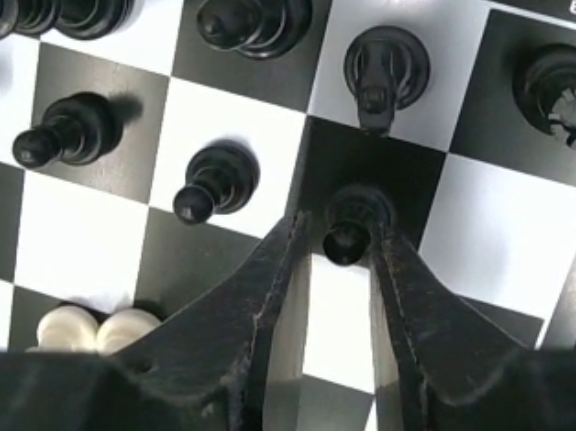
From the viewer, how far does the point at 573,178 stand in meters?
0.15

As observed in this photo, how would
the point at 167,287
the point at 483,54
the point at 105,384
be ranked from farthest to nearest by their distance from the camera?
1. the point at 167,287
2. the point at 483,54
3. the point at 105,384

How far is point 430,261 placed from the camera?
0.16 meters

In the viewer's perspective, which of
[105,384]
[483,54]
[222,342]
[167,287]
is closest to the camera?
[105,384]

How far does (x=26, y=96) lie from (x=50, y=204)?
26mm

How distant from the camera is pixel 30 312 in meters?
0.19

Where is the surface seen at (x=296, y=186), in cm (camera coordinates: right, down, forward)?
(0.2, -0.7, 16.1)

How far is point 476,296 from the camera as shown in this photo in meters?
0.16

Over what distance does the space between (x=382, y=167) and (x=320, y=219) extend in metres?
0.02

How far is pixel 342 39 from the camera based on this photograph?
147 millimetres

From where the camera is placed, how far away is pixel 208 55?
15.5 centimetres

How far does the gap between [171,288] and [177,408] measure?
134mm

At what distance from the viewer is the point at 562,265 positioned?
0.502 feet

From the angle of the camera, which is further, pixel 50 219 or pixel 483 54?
pixel 50 219

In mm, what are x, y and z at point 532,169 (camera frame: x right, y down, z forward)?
(52, -10, 147)

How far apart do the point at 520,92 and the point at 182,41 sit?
0.237 feet

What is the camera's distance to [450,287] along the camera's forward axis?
161 mm

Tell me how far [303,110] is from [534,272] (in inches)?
2.43

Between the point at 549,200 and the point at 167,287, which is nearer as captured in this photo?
the point at 549,200

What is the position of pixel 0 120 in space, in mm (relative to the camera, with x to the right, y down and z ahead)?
(-67, -23, 172)

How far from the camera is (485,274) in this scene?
0.16m

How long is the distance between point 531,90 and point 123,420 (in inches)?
4.41
